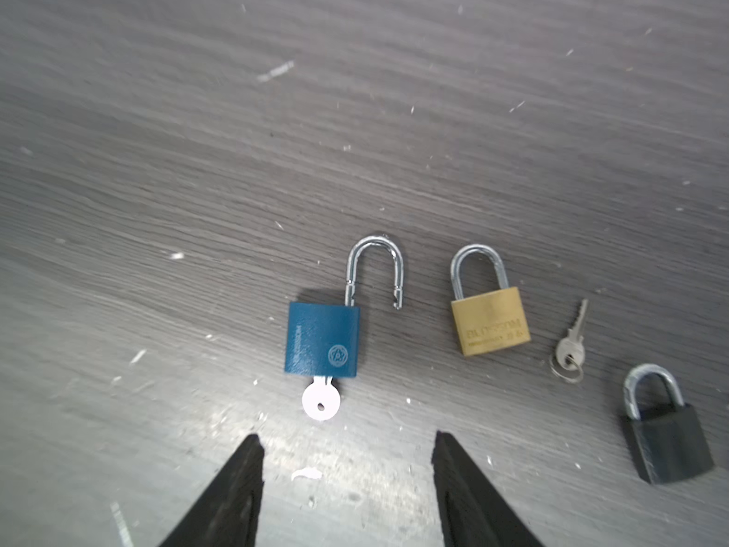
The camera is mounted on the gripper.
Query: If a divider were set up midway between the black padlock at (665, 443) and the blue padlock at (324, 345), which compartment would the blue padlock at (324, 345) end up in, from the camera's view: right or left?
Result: left
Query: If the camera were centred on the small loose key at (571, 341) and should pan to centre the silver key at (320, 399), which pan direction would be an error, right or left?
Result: right
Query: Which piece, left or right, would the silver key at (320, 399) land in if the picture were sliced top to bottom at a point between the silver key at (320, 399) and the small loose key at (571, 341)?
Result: left
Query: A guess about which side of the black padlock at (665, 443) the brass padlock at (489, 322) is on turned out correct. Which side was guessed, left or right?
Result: left
